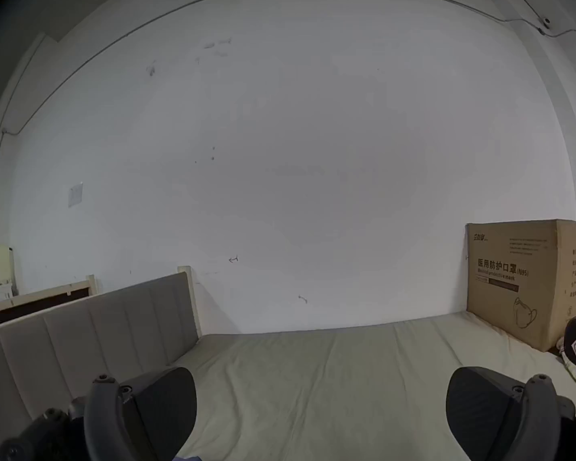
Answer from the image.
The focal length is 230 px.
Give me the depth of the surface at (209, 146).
117.4cm
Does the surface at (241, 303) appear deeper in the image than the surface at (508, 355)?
yep
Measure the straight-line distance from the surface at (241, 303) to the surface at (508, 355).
120.5cm
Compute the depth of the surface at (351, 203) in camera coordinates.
107.5cm
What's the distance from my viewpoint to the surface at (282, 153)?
112.3cm
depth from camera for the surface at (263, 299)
110.9cm
